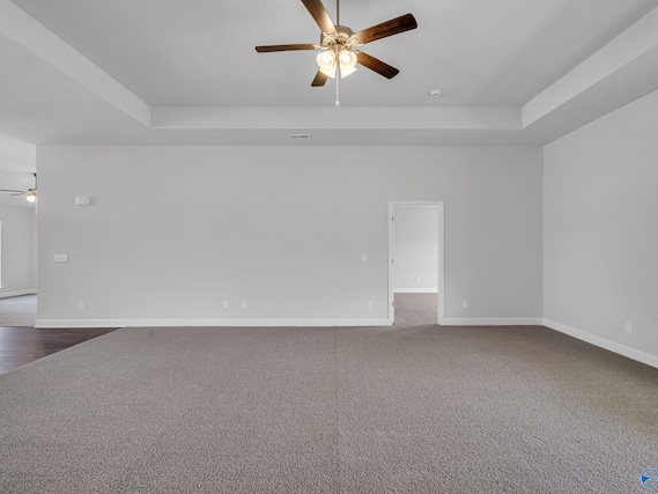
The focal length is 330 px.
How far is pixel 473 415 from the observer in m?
2.35

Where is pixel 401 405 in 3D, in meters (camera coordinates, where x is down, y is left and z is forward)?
(1.22, -0.56, 2.52)

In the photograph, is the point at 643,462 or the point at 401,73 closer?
the point at 643,462

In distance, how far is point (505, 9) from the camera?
2517 mm

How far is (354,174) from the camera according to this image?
5.09 m

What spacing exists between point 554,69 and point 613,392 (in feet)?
10.2

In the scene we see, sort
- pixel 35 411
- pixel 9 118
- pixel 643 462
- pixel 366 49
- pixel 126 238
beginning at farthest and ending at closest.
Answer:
pixel 126 238 > pixel 9 118 > pixel 366 49 > pixel 35 411 > pixel 643 462

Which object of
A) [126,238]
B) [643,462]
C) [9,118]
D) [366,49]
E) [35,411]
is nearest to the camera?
[643,462]

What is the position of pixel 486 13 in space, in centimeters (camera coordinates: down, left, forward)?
(-184, -124, 256)

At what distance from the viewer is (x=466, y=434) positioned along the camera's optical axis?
6.97 ft

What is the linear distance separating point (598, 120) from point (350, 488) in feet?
15.5

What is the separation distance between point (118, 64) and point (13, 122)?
2090 mm

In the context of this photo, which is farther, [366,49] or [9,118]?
[9,118]

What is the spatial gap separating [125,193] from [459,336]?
5.35 m

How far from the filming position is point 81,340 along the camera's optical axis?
175 inches

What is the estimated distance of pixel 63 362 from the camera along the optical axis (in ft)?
11.8

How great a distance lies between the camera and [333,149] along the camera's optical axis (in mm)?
5087

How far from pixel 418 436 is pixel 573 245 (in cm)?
375

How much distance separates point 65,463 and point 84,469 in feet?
0.52

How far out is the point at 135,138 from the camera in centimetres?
482

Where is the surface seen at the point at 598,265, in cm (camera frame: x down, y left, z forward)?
(23, -330, 393)

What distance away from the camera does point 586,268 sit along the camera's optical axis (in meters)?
4.11

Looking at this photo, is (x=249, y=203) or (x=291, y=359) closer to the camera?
(x=291, y=359)
